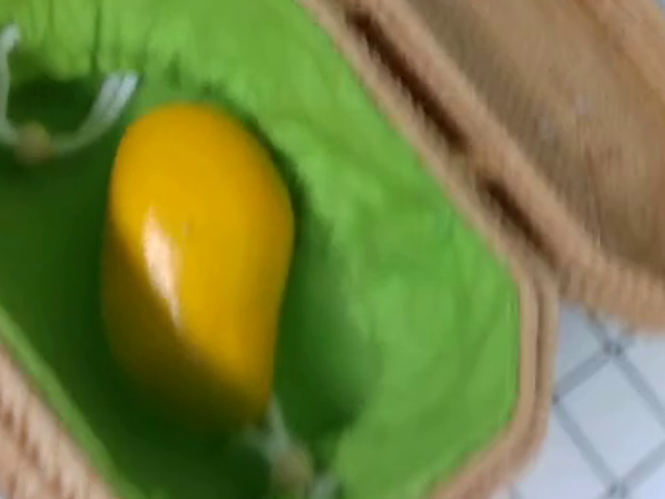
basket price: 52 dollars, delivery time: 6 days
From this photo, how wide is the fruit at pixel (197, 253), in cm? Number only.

6

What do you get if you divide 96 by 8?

Dividing 96 by 8 gives 12.

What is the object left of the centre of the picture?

It is a smooth yellow fruit that looks like a mango.

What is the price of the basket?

52 dollars

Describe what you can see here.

A shiny yellow fruit lies inside an open woven basket with a bright green fabric lining, above a white surface with a grid of grey lines.

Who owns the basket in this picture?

The photo can't tell me that.

